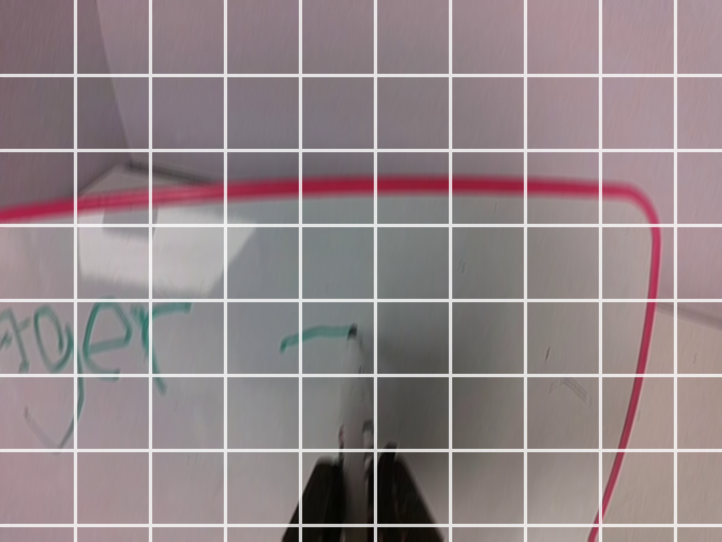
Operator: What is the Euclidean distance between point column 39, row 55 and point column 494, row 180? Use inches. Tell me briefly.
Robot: About 28.3 in, straight-line.
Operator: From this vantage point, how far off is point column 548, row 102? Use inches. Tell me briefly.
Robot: 15.2 in from the camera.
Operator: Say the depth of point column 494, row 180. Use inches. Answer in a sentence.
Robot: I'd say 5.5 in.
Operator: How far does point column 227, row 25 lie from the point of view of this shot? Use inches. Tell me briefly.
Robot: Around 18.4 in.
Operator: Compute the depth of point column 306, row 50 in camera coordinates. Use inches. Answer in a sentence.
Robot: That's 18.0 in.
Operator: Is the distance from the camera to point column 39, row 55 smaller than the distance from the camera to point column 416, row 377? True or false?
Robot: False
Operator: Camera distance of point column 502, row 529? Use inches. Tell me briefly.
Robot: Approximately 6.4 in.
